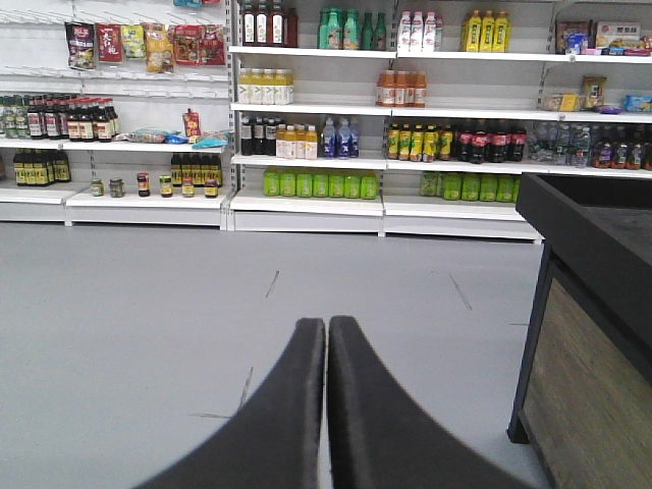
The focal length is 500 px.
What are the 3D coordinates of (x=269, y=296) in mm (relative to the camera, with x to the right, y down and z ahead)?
(-237, 296, 2196)

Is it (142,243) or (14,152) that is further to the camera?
(14,152)

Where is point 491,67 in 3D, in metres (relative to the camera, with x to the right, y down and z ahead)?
(0.960, -0.926, 2.904)

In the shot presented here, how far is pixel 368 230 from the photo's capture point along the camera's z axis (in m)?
2.87

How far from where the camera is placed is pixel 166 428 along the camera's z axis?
1.44m

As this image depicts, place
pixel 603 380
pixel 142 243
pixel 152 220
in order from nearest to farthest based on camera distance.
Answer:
pixel 603 380 → pixel 142 243 → pixel 152 220

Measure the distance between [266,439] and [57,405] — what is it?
172.5 centimetres

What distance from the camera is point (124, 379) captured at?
5.412ft

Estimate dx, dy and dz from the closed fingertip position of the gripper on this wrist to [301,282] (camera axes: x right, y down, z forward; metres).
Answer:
(-0.106, 0.219, 2.215)

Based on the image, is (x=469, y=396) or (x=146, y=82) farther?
(x=146, y=82)

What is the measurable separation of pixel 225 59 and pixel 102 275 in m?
1.41

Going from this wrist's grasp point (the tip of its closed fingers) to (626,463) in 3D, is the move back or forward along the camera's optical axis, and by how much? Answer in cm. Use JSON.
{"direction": "forward", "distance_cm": 74.2}

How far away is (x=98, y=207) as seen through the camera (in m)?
2.90

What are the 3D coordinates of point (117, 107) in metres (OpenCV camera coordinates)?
(-1.252, -0.741, 3.086)

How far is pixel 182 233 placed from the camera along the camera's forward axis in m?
2.84

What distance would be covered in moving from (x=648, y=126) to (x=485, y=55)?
3.439 feet

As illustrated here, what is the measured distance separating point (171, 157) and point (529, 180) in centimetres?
247.4

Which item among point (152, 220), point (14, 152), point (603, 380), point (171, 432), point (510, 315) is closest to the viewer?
point (603, 380)

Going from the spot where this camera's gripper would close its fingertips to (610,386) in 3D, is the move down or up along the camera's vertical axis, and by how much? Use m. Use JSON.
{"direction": "down", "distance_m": 0.257}

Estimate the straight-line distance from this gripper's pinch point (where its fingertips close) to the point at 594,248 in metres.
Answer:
0.89

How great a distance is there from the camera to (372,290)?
223.5 cm

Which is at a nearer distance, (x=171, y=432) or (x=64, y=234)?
(x=171, y=432)

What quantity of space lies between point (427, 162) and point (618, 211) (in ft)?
5.56

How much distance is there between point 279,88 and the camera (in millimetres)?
2697

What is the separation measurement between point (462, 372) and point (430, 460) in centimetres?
174.2

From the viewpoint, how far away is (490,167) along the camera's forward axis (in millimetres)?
2806

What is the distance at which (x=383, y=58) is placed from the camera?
9.516ft
